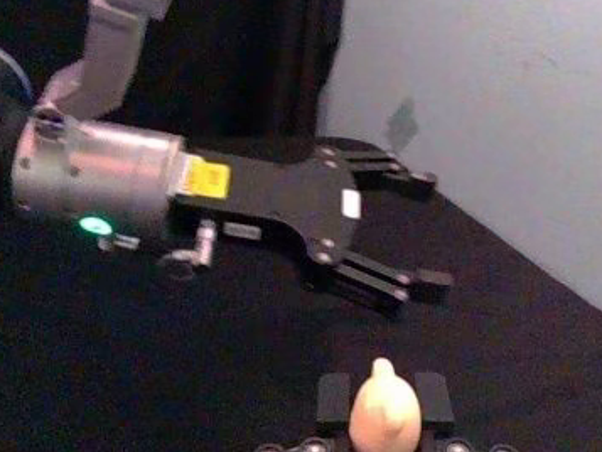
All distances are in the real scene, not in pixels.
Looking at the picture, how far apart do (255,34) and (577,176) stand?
0.548 metres

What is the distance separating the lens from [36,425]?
1.251ft

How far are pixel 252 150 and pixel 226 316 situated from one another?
0.343 meters

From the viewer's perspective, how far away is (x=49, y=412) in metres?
0.392

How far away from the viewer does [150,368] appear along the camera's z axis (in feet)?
1.436

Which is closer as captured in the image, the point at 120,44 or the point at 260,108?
the point at 120,44

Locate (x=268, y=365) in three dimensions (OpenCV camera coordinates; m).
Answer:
(-0.020, 0.092, 0.453)

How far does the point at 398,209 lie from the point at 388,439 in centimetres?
56.2

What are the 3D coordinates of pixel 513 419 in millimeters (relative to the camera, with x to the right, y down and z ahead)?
(136, 123, 422)

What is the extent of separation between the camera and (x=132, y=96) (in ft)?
3.036

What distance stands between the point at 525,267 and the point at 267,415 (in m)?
0.309

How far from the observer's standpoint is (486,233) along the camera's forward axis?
661 mm

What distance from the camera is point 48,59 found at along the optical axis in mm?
874

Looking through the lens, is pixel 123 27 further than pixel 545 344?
No

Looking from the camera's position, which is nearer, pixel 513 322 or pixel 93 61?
pixel 93 61

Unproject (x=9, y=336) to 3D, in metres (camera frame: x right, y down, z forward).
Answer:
(-0.187, 0.071, 0.447)

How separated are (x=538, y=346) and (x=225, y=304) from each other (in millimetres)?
238

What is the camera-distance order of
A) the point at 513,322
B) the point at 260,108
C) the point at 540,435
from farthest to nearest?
1. the point at 260,108
2. the point at 513,322
3. the point at 540,435

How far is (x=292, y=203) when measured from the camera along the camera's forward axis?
0.352m

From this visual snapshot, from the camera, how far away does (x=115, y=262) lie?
1.805ft

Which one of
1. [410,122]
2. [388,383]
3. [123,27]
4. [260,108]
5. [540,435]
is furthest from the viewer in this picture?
[260,108]

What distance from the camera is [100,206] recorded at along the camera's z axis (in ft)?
1.103

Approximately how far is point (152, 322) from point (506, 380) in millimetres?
250
